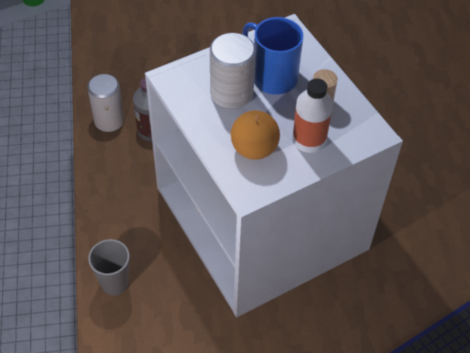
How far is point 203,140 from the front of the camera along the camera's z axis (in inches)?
51.98

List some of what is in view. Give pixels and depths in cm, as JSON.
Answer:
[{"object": "cup", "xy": [110, 262], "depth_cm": 155.0}, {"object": "can", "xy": [232, 70], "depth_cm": 127.7}]

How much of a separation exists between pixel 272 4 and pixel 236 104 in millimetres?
742

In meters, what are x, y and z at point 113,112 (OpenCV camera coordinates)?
(-0.259, -0.137, 1.724)

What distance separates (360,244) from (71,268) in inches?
52.13

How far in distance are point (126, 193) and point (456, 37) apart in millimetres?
894

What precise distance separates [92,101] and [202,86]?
0.395 metres

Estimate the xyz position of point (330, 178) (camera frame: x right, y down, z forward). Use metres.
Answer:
(0.153, 0.003, 1.293)

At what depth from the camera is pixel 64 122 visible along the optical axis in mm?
2979

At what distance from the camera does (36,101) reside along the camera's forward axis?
3032mm

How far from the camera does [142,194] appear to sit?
1683mm

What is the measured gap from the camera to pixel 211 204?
1454 millimetres

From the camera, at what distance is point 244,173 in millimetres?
1283

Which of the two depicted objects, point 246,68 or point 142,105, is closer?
point 246,68

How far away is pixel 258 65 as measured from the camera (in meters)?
1.342

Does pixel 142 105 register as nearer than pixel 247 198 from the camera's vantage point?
No

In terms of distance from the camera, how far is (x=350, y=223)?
1.470 m

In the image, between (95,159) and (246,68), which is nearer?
(246,68)
